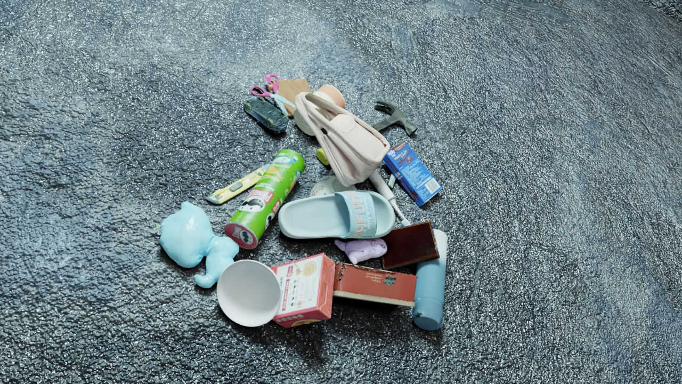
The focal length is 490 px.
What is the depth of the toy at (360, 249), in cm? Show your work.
Edges: (337, 247), (387, 246)
Actual size ≈ 10.5 cm
Apparent size = √((387 − 337)² + (247 − 246)²) = 50 px
Depth = focal length × actual size / apparent size = 490 × 10.5 / 50 = 102.9 cm
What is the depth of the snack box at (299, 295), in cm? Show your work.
Edges: (303, 258), (303, 324)
Actual size ≈ 12.1 cm
Apparent size = 324 − 258 = 66 px
Depth = focal length × actual size / apparent size = 490 × 12.1 / 66 = 89.8 cm
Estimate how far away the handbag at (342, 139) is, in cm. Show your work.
Edges: (310, 93), (362, 182)
Actual size ≈ 22.5 cm
Apparent size = √((362 − 310)² + (182 − 93)²) = 103 px
Depth = focal length × actual size / apparent size = 490 × 22.5 / 103 = 107.0 cm
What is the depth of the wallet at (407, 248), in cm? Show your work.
Edges: (381, 258), (436, 245)
Actual size ≈ 12.1 cm
Apparent size = √((436 − 381)² + (258 − 245)²) = 57 px
Depth = focal length × actual size / apparent size = 490 × 12.1 / 57 = 104.0 cm
